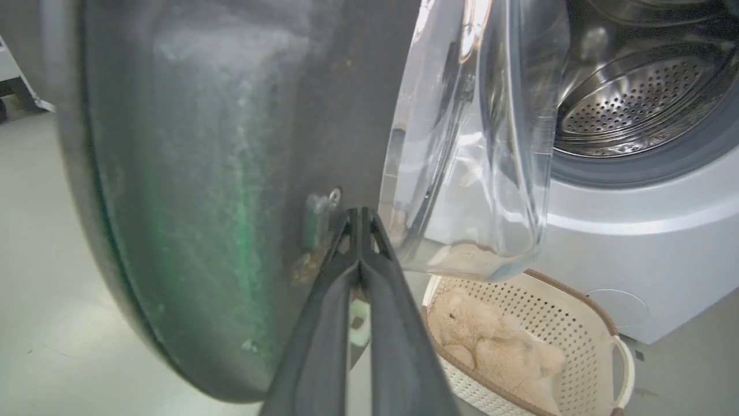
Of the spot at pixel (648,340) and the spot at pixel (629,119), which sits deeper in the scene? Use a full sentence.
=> Between the spot at pixel (648,340) and the spot at pixel (629,119), the one lying at greater depth is the spot at pixel (629,119).
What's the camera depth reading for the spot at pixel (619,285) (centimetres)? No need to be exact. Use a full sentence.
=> From the viewpoint of this photo, the spot at pixel (619,285) is 48cm away.
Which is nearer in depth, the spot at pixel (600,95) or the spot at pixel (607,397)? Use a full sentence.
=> Looking at the spot at pixel (600,95) and the spot at pixel (607,397), what sits nearer the lens is the spot at pixel (607,397).
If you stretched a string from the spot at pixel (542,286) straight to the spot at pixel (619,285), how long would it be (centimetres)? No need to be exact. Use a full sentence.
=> The direct distance between the spot at pixel (542,286) and the spot at pixel (619,285) works out to 14cm.
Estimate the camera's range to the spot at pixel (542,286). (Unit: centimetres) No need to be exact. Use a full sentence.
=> The range from the camera to the spot at pixel (542,286) is 50cm.
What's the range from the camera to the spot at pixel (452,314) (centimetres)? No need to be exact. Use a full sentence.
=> From the look of it, the spot at pixel (452,314) is 49cm from the camera.
